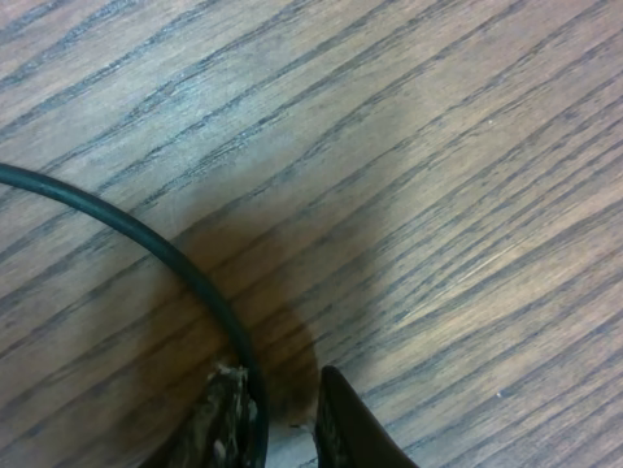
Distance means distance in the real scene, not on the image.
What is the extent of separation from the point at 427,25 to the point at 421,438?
0.101m

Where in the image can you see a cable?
(70, 195)

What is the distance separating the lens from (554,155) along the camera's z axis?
0.362 feet

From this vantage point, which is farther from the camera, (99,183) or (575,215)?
(575,215)

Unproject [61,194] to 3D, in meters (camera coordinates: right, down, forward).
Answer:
(-0.054, -0.009, 0.087)

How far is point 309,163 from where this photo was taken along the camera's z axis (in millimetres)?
98

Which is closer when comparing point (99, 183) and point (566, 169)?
point (99, 183)

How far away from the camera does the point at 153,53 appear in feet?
0.298

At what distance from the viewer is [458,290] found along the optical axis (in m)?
0.107

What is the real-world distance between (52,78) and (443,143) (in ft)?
0.296

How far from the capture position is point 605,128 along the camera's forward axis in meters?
0.113

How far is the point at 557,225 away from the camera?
0.365ft

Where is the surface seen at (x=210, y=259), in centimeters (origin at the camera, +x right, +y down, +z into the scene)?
(-2.3, 0.6, 9.5)

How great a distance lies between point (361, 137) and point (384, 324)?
0.148 ft

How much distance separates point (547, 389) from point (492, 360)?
0.058ft

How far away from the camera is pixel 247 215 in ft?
0.315

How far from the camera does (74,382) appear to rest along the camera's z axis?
0.295 ft
